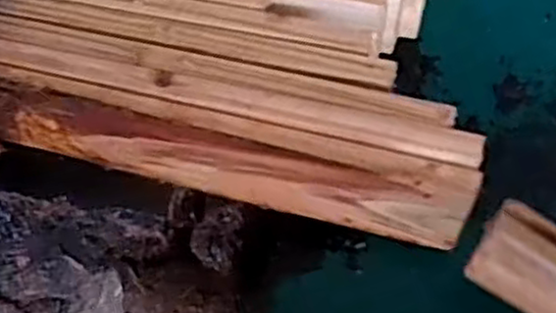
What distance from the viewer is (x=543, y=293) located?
43.8 cm

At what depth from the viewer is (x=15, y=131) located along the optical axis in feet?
1.801

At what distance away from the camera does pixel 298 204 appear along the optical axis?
1.738 ft

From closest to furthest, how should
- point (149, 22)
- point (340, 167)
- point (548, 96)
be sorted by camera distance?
point (340, 167), point (149, 22), point (548, 96)

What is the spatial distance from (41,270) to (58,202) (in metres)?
0.086

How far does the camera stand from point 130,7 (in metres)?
0.549

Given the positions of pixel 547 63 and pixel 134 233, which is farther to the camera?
pixel 547 63

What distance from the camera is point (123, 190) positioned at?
0.548 meters

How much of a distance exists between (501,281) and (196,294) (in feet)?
0.802

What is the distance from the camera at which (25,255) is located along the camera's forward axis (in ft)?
1.965

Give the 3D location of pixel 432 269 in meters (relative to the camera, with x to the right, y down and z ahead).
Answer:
(0.110, 0.080, 0.531)

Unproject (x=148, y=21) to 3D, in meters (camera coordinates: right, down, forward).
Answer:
(-0.094, -0.098, 0.539)

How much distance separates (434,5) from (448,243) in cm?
25.0

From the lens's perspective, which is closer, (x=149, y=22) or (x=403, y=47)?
(x=149, y=22)

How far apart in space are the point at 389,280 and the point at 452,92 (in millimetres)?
181

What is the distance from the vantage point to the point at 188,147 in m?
0.507

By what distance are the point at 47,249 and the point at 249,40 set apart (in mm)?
247

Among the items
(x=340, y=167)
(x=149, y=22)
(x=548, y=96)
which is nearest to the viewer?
(x=340, y=167)

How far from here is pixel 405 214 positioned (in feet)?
1.633

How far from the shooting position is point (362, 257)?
21.41 inches

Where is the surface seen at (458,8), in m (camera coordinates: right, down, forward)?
(0.160, -0.131, 0.673)

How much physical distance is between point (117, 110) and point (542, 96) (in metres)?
0.346

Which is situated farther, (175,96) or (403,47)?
(403,47)
